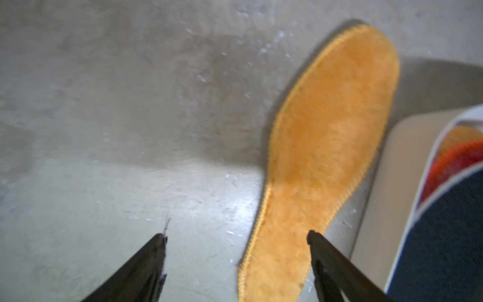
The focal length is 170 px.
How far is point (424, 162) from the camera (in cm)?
10.3
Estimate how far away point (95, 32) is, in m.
0.120
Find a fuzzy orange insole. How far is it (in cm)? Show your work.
Pixel: (329, 125)
Edge pixels: (269, 145), (354, 188)
Size in the image = √((354 − 269)² + (188 − 145)²) = 95 px
Physical size ≈ 7.7 cm
Depth = focal length × physical size / size in the image = 170 × 7.7 / 95 = 13.8 cm
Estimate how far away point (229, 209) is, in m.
0.145
